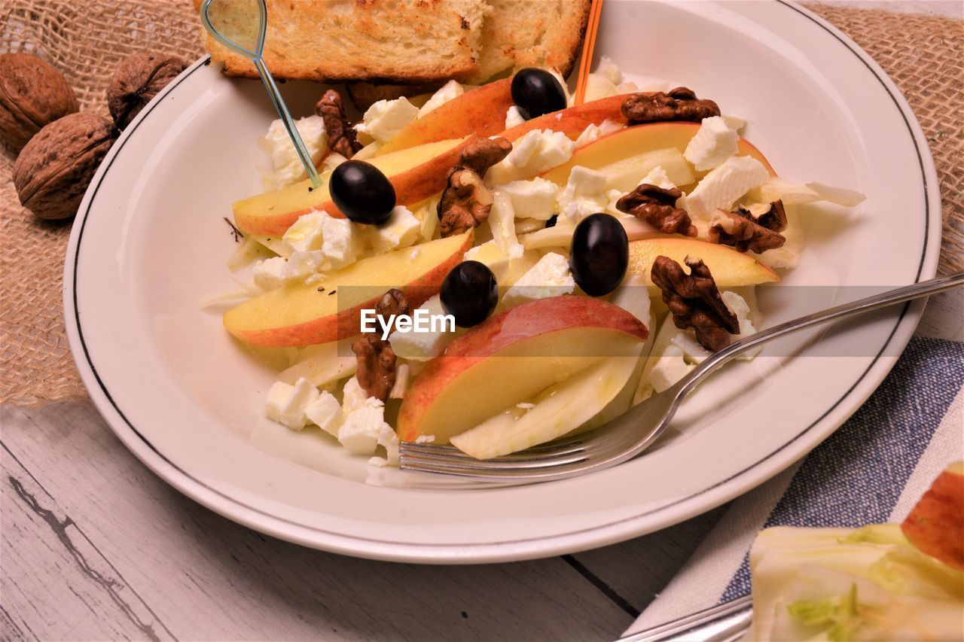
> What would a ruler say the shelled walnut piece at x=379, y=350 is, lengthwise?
3.1 centimetres
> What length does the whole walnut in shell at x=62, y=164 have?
4.2 centimetres
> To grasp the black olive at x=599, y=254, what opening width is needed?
1.6 centimetres
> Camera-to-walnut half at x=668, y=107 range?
37.1 centimetres
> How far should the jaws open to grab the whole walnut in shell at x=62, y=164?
2.6 centimetres
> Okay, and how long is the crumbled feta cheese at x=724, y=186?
2.7 centimetres
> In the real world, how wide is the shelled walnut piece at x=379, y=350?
1.2 centimetres
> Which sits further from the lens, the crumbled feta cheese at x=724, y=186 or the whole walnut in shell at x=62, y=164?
the whole walnut in shell
